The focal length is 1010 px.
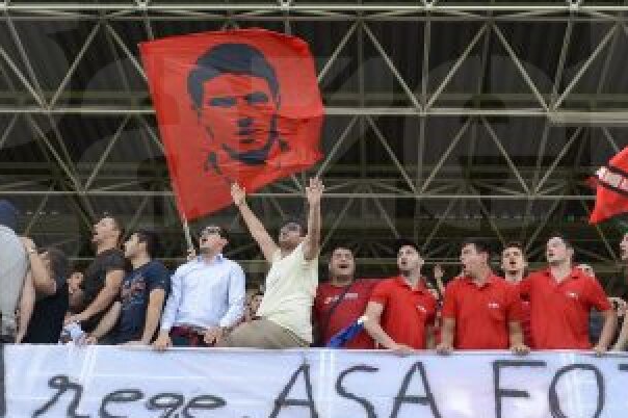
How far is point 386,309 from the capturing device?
290 inches

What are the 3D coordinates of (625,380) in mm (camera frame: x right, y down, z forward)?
(2111, 1160, 6778)

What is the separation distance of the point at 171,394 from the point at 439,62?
8630 millimetres

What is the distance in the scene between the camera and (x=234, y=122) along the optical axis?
914cm

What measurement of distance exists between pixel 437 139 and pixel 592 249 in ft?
17.4

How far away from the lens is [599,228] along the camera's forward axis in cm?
1794

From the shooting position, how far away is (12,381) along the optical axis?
23.0ft

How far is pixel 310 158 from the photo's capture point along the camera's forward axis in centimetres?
890

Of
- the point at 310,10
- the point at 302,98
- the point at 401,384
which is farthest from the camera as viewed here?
the point at 310,10

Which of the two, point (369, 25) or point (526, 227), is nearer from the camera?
point (369, 25)

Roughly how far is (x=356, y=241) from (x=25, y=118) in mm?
6461

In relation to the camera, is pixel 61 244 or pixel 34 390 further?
pixel 61 244

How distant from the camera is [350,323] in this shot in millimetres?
7624

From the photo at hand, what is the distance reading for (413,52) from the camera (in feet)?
46.7

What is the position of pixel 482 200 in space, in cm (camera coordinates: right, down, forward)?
(296, -16, 1756)

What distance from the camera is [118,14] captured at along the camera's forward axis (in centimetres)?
1306

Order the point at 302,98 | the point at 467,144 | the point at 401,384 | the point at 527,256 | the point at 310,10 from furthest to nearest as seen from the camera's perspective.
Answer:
1. the point at 527,256
2. the point at 467,144
3. the point at 310,10
4. the point at 302,98
5. the point at 401,384

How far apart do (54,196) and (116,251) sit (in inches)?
400

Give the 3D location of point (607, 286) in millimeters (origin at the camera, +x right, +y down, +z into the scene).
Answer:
(5969, 1575, 20299)

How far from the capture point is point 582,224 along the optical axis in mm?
17978

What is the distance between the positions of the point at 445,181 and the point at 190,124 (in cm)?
830

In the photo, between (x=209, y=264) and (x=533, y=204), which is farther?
(x=533, y=204)

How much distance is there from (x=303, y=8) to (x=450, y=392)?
23.0 feet
